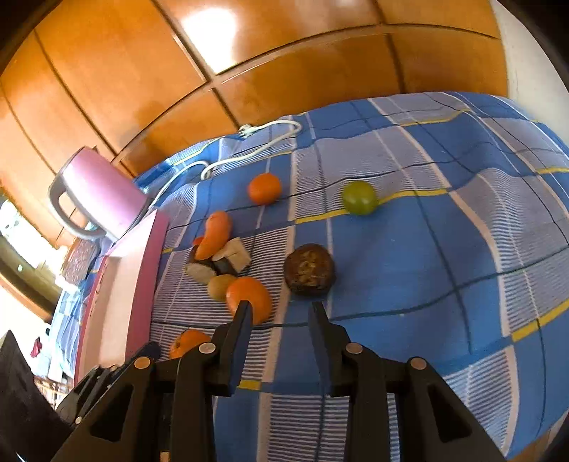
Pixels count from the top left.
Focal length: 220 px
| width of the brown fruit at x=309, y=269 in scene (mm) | 38 |
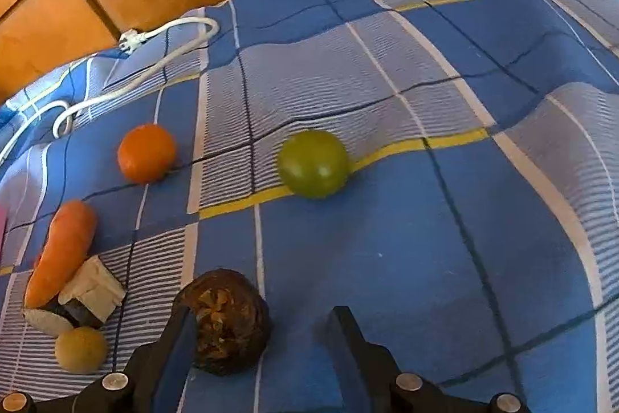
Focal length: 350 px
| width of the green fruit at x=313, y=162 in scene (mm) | 33 |
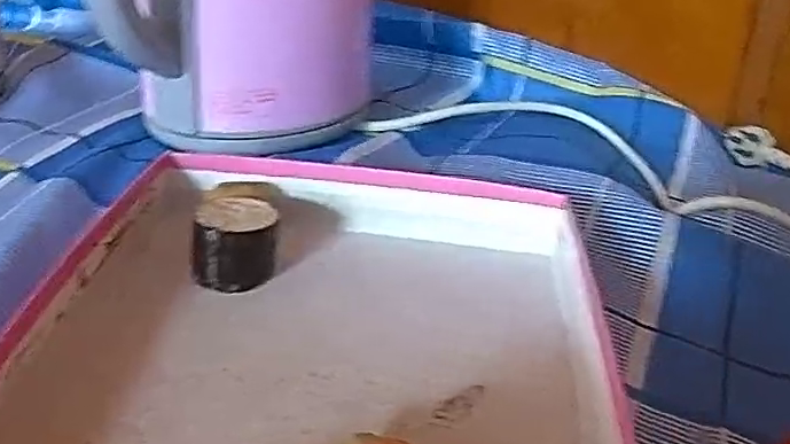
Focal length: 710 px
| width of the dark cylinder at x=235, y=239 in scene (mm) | 34 |
